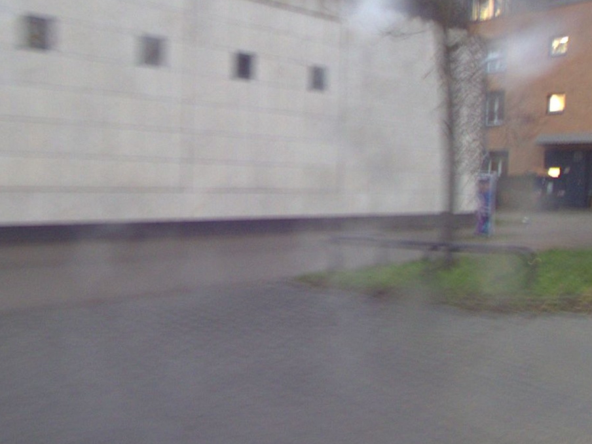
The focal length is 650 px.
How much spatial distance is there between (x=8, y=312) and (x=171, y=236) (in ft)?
11.1

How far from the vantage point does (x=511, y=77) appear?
3987 centimetres

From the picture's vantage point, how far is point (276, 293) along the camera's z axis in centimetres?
752

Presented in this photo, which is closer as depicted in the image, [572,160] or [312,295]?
[312,295]

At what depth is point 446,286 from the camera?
8.11 m

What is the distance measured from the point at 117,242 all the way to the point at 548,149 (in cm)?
3240

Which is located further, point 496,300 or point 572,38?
point 572,38

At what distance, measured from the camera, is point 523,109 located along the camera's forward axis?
39341mm

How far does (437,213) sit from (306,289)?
41.4ft

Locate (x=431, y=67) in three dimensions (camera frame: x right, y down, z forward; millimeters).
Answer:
(3854, -4311, 19177)

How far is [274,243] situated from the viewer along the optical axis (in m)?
12.4

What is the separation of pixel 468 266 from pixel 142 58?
7.39 m

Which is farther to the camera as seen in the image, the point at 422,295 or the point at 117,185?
the point at 117,185

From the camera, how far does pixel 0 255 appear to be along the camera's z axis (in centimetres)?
892

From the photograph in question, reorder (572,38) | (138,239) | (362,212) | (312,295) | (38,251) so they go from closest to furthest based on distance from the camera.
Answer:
(312,295), (38,251), (138,239), (362,212), (572,38)

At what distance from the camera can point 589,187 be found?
122 ft

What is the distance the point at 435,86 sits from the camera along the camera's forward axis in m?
19.3

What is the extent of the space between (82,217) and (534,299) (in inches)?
311

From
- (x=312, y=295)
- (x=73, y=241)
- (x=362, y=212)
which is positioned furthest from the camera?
(x=362, y=212)

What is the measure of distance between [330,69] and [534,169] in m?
20.9

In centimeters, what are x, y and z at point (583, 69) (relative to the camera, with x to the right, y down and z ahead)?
(1550, -805, 3694)

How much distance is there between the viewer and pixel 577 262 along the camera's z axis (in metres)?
10.4

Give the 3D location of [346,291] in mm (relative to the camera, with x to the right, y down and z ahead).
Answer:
(586, 790, 7937)
